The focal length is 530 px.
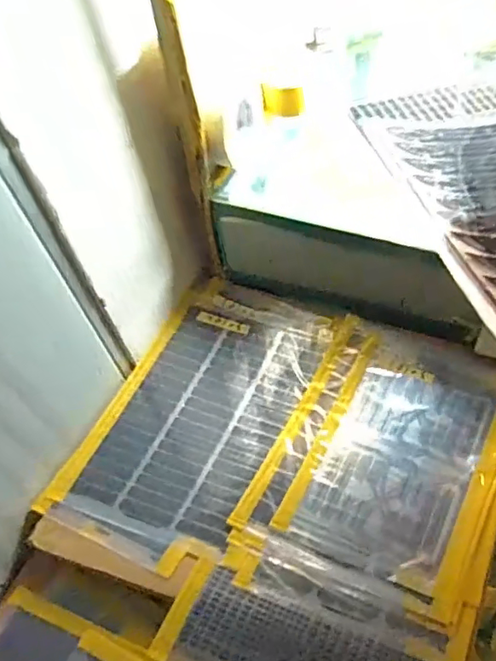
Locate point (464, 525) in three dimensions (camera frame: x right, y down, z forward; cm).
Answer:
(33.4, 30.0, 73.3)

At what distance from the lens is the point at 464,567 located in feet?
2.264

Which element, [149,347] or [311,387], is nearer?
[311,387]

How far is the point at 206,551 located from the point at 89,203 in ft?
1.748

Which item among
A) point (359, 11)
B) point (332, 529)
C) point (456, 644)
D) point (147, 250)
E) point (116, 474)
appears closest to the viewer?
point (456, 644)

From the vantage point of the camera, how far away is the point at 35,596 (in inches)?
33.03

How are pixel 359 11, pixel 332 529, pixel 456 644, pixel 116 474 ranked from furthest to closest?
pixel 359 11, pixel 116 474, pixel 332 529, pixel 456 644

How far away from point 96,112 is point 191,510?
0.577 meters

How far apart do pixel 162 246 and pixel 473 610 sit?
801 millimetres

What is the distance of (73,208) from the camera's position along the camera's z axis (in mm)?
844

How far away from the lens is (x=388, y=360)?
0.961m

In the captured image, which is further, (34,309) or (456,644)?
(34,309)

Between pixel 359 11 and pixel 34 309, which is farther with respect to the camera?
pixel 359 11

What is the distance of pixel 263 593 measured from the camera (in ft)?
2.369

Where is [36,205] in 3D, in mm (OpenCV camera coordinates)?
(-259, -143, 794)

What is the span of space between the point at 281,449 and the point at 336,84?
3.036 ft

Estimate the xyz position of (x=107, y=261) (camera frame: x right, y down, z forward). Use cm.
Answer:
(-20.7, -9.1, 92.3)

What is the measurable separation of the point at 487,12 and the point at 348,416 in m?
1.030

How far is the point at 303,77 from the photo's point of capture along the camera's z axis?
4.487 ft

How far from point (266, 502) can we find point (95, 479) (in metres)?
0.291

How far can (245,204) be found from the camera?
992 millimetres

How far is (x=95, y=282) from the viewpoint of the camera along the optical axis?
911 millimetres

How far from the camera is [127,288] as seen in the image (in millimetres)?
986
